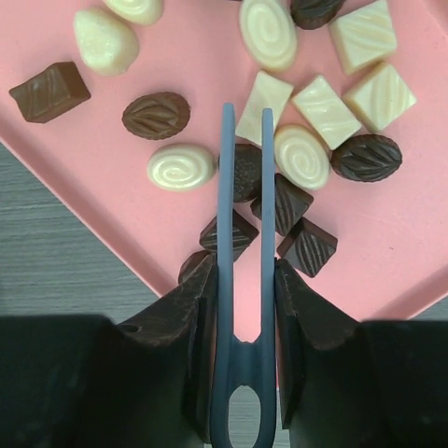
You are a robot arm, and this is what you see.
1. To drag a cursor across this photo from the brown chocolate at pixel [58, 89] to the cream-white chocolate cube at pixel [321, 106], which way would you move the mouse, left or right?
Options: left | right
right
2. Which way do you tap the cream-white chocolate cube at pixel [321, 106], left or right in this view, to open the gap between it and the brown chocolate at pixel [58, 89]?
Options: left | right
right
